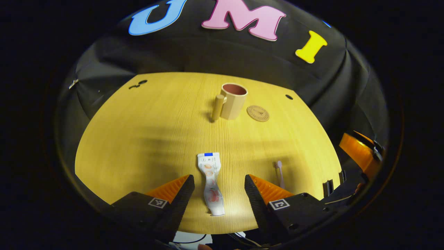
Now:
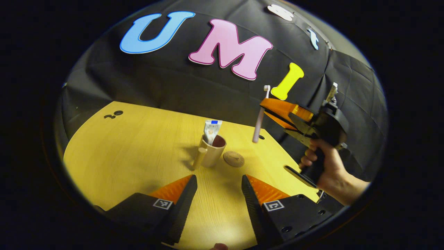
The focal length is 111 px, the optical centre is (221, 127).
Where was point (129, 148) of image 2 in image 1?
[152, 107]
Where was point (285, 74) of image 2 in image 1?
[307, 39]
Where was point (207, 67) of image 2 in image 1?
[223, 30]
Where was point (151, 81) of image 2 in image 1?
[170, 50]
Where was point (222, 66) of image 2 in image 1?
[238, 28]
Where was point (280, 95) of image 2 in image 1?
[307, 58]
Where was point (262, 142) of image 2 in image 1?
[290, 101]
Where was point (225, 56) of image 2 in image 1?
[239, 21]
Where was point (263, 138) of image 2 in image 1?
[291, 98]
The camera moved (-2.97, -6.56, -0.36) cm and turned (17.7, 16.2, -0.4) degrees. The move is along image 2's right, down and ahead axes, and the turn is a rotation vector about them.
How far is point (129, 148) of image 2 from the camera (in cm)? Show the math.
Same point in image 1: (152, 107)
Lens distortion: too large to triangulate
Depth ~ 26.2 cm
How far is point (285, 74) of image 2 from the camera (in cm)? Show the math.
Same point in image 1: (307, 39)
Lens distortion: too large to triangulate
Depth ~ 50.9 cm
